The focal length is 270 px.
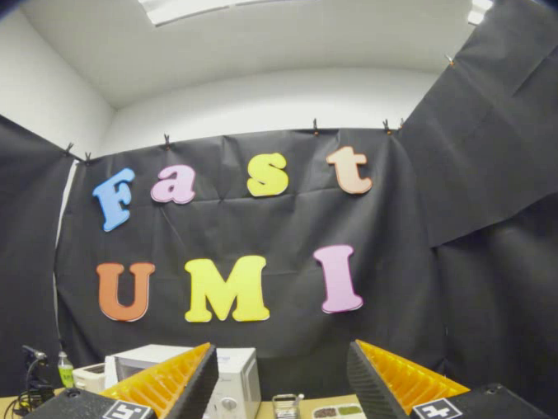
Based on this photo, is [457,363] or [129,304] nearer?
[457,363]

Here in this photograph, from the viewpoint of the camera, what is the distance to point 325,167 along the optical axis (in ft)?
4.14

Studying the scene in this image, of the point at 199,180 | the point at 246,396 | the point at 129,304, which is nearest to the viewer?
the point at 246,396

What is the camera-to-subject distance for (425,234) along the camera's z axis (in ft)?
3.63

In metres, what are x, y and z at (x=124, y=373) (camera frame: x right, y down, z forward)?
(-0.482, 0.555, 0.572)

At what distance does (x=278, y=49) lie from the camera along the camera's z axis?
190.8cm

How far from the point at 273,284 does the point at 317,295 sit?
7.24 inches

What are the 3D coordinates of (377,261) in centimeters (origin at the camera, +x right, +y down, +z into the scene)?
(42.1, 23.9, 106.4)

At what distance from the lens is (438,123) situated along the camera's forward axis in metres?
1.01

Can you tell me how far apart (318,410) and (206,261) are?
0.80m

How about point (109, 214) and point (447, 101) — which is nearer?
point (447, 101)

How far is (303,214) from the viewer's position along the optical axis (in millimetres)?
1148

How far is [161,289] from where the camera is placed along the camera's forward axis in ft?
3.39

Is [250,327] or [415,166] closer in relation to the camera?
[250,327]

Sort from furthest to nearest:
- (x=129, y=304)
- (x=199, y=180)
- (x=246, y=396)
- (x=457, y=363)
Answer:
1. (x=199, y=180)
2. (x=129, y=304)
3. (x=457, y=363)
4. (x=246, y=396)

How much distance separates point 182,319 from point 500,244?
1.28 meters

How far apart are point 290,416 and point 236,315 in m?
0.51

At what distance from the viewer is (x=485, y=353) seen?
24.77 inches

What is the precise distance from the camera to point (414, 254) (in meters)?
1.07

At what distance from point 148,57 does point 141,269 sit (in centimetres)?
198.0

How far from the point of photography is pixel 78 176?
1.30m

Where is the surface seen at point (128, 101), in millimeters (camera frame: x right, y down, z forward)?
(-1448, -1270, 2127)

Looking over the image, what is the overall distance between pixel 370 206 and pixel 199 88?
1832 millimetres
